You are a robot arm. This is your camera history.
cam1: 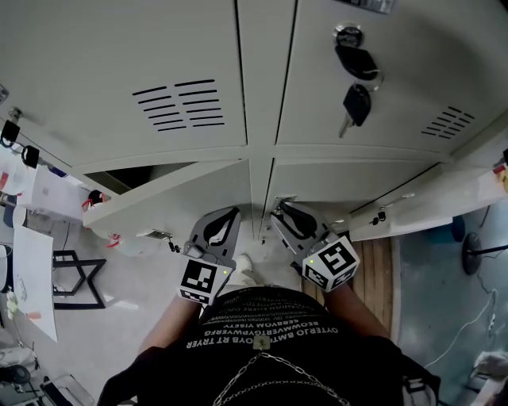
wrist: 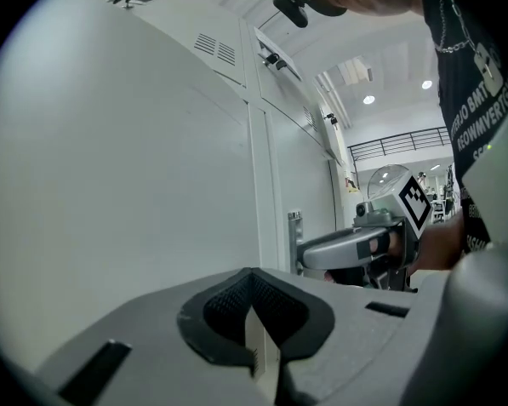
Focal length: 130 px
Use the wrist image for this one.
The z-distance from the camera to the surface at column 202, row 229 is 91 millimetres.
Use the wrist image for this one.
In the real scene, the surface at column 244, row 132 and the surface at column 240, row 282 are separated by 147 millimetres, point to point.
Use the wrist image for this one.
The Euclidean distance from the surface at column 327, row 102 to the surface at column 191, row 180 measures 6022 millimetres.
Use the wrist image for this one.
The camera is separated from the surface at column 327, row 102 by 3787 millimetres.
